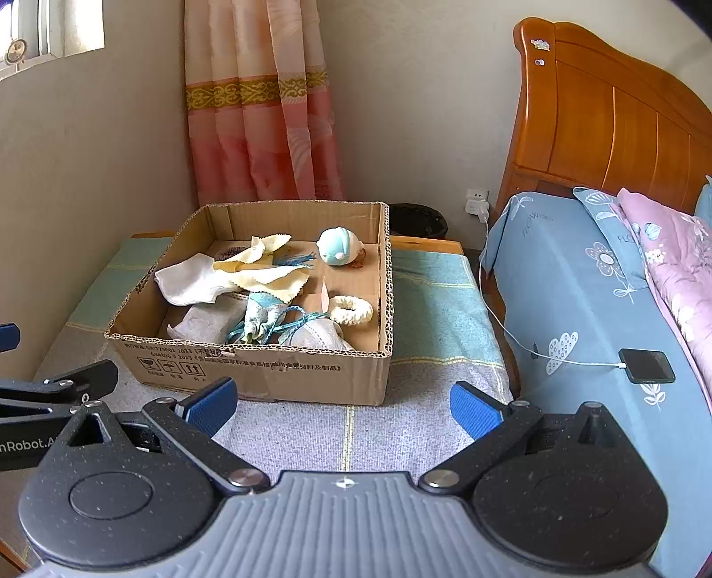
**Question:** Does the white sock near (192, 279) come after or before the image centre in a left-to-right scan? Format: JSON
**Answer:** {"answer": "before"}

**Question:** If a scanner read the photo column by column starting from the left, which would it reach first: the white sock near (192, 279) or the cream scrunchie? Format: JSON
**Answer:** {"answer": "the white sock"}

